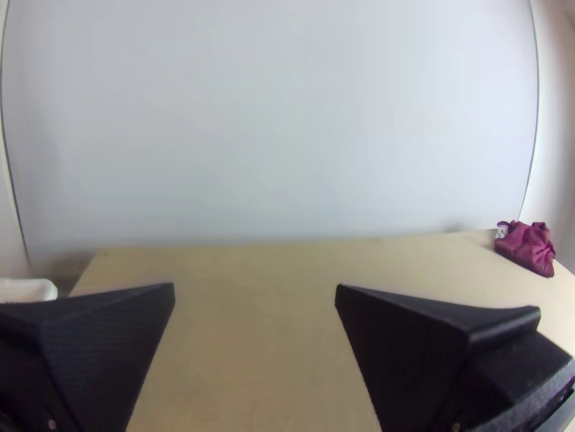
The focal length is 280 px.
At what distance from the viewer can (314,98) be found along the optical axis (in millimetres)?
570

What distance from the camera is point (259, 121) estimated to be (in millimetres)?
565

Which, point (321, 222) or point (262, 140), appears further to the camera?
point (321, 222)

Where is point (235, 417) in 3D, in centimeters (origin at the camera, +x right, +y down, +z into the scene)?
(-4.6, 20.2, 21.9)

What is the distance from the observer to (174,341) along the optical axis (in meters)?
0.302

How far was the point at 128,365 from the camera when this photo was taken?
64mm

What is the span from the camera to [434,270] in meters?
0.491

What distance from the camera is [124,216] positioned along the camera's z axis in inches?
22.73

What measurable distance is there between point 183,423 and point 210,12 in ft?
2.229

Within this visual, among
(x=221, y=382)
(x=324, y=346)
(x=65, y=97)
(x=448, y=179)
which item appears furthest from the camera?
(x=448, y=179)

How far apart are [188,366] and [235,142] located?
0.450 meters

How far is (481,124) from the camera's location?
2.282 feet

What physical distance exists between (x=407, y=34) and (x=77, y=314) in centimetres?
78.3

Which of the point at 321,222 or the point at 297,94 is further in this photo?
the point at 321,222

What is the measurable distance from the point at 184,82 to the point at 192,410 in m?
0.565

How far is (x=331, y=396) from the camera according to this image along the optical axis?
251mm

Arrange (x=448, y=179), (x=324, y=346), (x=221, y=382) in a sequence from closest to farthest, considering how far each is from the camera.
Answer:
(x=221, y=382) → (x=324, y=346) → (x=448, y=179)

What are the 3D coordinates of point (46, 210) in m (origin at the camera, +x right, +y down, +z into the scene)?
(-0.623, -0.018, 0.516)

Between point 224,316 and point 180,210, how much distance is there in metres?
0.334

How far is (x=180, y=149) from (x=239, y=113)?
0.150m

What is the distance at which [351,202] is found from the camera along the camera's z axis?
0.697 m

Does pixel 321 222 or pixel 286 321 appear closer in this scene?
pixel 286 321

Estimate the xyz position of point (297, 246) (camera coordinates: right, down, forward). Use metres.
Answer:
(0.020, 0.060, 0.550)
